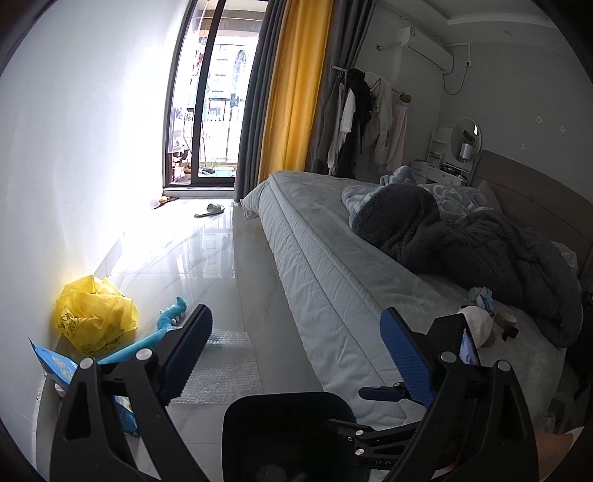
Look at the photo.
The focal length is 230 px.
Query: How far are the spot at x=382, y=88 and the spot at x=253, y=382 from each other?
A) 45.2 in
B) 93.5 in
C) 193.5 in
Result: B)
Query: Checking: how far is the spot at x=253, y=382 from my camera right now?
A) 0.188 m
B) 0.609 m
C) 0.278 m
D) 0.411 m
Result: B)
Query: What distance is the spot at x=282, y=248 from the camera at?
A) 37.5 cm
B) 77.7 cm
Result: B)
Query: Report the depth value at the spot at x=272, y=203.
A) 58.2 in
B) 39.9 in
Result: B)
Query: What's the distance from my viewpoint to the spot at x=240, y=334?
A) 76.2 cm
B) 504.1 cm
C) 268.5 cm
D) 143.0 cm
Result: A)
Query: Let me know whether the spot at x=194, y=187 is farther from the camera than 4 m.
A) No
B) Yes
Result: A)
